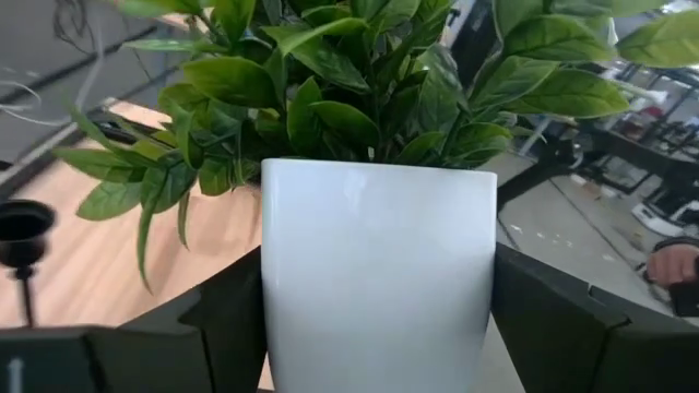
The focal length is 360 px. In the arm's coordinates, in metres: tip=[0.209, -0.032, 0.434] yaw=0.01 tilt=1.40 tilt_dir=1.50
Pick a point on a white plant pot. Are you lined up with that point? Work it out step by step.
White plant pot: at (377, 272)
Where the gripper would land if lowered vertically: (385, 261)
Error right in the picture: about -0.010 m
Error up in the picture: about -0.023 m
Picture right, in the arm's axes = (cos(yaw), sin(yaw)) = (cos(0.01), sin(0.01)) = (1.000, 0.010)
Picture up, in the arm's axes = (-sin(yaw), cos(yaw)) = (-0.010, 1.000)
Move = error right * picture right + error up * picture up = -0.010 * (1.000, 0.010) + (-0.023) * (-0.010, 1.000) = (-0.010, -0.023) m
Target = tip + move = (0.209, -0.032) + (-0.010, -0.023) = (0.199, -0.055) m
Distance to move = sqrt((-0.010)^2 + (-0.023)^2) = 0.025 m
Lined up (within 0.02 m)? 0.025 >= 0.02, so no
